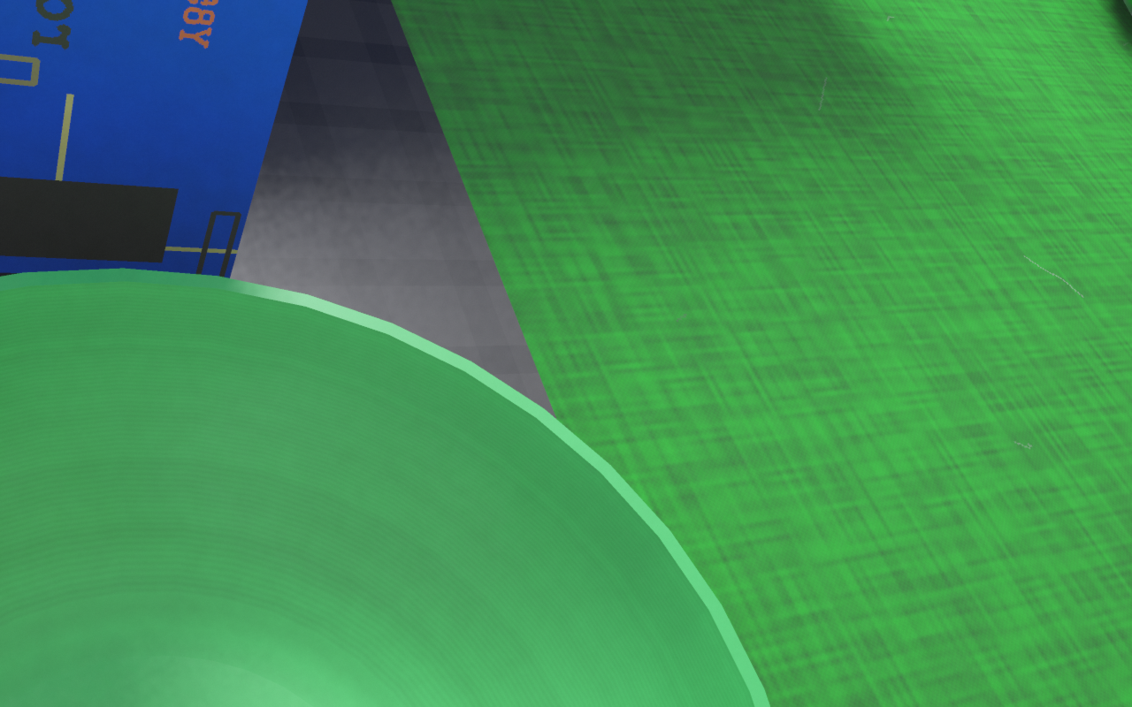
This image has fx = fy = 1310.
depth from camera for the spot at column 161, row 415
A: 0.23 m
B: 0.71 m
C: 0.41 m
A: 0.23 m
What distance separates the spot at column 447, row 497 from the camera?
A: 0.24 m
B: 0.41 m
A: 0.24 m
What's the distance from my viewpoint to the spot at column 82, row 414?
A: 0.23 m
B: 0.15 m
A: 0.23 m
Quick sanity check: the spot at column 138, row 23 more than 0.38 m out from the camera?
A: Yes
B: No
B: No
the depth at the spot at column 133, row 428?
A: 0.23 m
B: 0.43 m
A: 0.23 m
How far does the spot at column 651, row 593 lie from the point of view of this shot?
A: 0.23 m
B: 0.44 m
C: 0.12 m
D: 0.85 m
A: 0.23 m
